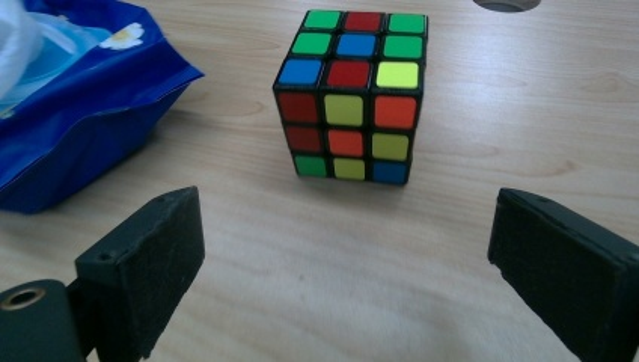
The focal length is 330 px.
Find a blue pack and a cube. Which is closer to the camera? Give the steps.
Blue pack: pixel (83, 113), depth ≈ 15.9 cm
Cube: pixel (350, 94), depth ≈ 12.1 cm
Depths: 12.1 < 15.9
Closer: cube
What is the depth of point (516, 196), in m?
0.082
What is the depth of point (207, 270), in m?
0.146
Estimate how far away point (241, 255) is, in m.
0.148
